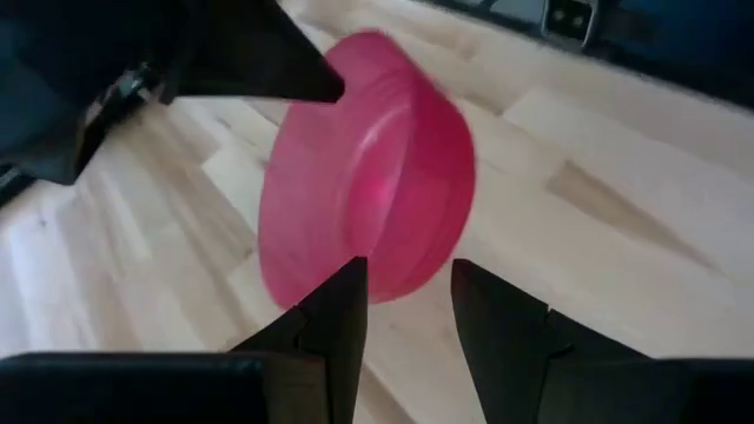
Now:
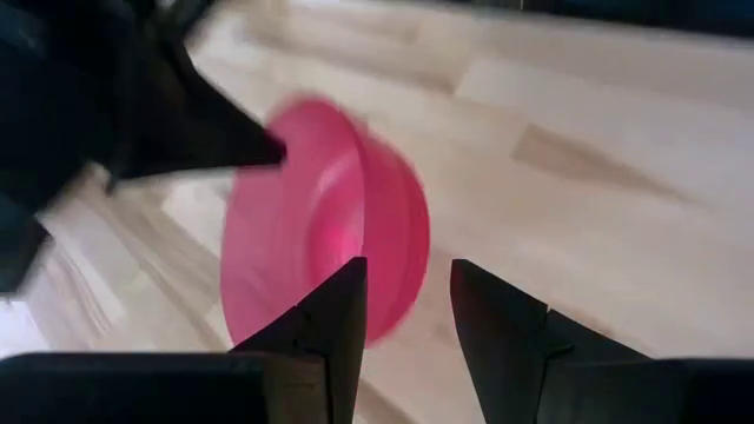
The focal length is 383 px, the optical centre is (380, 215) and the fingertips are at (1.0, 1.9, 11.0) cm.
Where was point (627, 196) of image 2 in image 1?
[644, 244]
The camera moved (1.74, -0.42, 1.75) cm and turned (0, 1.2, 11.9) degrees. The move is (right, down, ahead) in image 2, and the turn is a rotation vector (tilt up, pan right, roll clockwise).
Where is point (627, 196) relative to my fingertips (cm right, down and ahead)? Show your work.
In image 1: (644, 244)
Lens distortion: small
Without the rotation = (644, 244) rotated by (0, -1.2, -11.9) degrees = (633, 190)
Disparity in x = 633 - 627 = 6 px, too small to triangulate
Estimated depth ~ 25.2 cm
Right of the camera ~ 16.5 cm
Down from the camera ~ -1.3 cm
From the fingertips = (right, down, depth) - fingertips = (16.5, -1.3, 25.2) - (1.0, 1.9, 11.0) = (15.5, -3.2, 14.2) cm
Between the fingers? no
